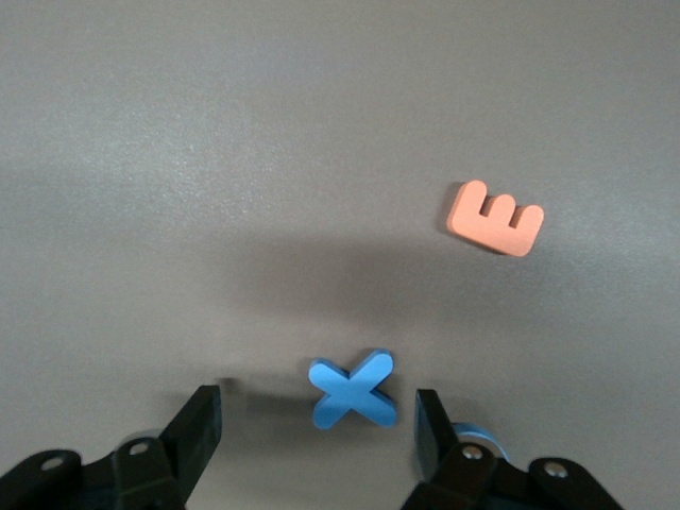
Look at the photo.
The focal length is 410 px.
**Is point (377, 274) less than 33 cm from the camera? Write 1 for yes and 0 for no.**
1

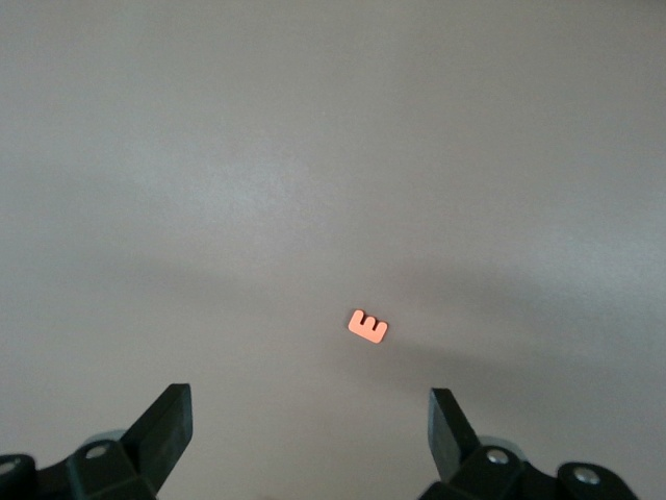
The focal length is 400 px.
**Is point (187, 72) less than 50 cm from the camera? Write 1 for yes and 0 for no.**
1

